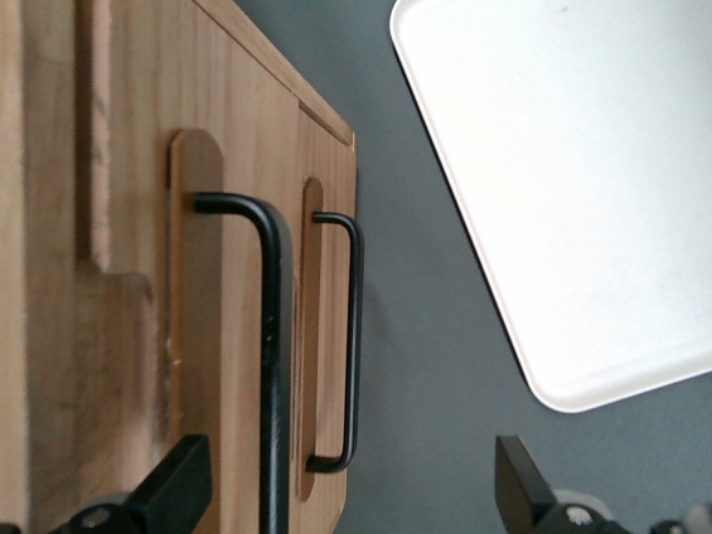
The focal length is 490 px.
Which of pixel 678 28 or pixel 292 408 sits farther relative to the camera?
pixel 678 28

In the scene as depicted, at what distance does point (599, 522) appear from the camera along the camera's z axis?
0.297 feet

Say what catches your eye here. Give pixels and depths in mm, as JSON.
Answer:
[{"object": "cabinet", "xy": [107, 227], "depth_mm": 126}]

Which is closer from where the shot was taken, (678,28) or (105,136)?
(105,136)

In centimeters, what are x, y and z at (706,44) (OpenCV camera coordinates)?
(27.2, -17.3, 36.6)

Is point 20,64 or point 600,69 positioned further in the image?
point 600,69

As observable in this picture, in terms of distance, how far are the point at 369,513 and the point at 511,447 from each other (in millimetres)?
365

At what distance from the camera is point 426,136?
420 millimetres

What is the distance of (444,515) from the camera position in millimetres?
428

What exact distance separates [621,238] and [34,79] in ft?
1.307

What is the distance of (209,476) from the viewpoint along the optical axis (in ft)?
0.463

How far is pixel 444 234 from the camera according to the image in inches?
16.50

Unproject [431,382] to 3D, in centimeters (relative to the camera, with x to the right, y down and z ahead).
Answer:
(6.7, 10.2, 42.7)

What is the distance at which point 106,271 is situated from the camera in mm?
127

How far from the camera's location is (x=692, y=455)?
0.377 metres

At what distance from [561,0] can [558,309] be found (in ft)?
0.829

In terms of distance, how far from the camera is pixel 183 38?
6.28 inches

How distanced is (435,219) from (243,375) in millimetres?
263
